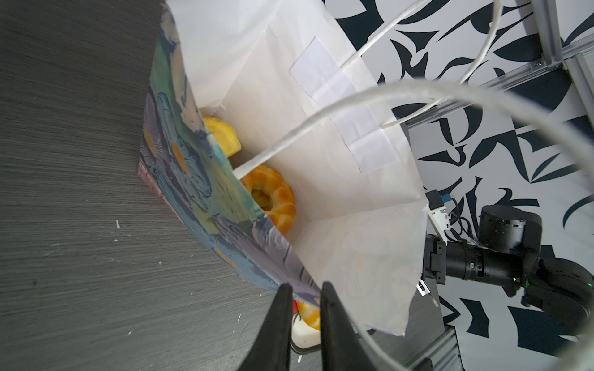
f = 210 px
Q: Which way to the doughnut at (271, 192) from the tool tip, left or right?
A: left
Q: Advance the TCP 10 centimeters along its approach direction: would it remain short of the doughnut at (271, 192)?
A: yes
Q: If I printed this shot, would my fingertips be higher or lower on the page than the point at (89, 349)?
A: higher
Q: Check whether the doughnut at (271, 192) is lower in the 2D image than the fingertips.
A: no
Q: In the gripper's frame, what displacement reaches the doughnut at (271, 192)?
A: 4.1 centimeters left, then 6.0 centimeters down, then 19.3 centimeters forward
